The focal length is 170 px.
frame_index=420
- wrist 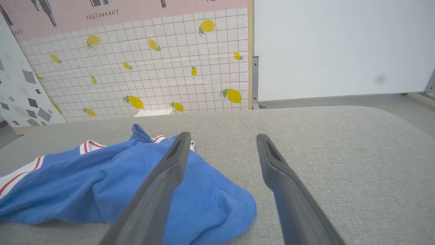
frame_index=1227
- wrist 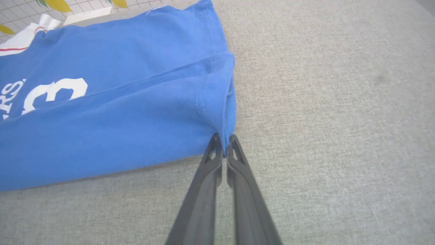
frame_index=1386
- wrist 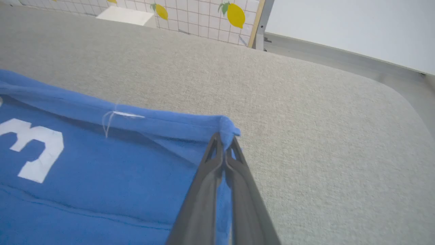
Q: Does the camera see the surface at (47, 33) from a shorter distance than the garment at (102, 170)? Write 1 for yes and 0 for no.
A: 0
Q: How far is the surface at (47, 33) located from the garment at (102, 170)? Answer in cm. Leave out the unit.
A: 27.0
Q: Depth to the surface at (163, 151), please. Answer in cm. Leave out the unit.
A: 15.9
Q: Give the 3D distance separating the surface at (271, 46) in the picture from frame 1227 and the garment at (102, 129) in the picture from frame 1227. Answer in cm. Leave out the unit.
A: 20.1
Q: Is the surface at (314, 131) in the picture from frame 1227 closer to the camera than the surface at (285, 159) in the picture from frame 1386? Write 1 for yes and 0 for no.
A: 1
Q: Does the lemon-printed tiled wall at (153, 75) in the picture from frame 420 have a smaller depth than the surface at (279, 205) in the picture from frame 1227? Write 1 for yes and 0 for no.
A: 0
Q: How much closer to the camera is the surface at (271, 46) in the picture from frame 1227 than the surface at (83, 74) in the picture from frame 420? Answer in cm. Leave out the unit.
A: 66.6
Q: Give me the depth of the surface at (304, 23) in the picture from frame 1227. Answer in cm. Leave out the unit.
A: 21.0
